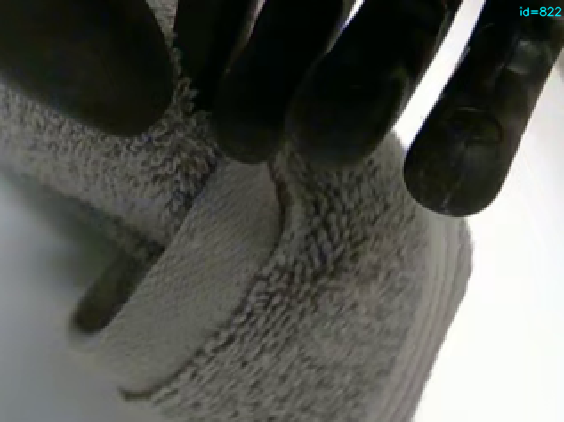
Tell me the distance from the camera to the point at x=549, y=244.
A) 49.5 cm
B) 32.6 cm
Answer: A)
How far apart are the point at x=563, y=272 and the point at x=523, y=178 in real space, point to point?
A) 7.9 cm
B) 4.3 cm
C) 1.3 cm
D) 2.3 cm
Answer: A)
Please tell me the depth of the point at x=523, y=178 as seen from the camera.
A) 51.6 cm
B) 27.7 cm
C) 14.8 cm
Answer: A)
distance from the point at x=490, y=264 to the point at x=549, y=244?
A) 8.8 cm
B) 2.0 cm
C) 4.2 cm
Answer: A)
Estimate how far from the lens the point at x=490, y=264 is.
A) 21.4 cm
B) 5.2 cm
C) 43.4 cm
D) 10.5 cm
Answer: C)
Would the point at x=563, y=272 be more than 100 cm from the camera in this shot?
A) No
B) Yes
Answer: A)
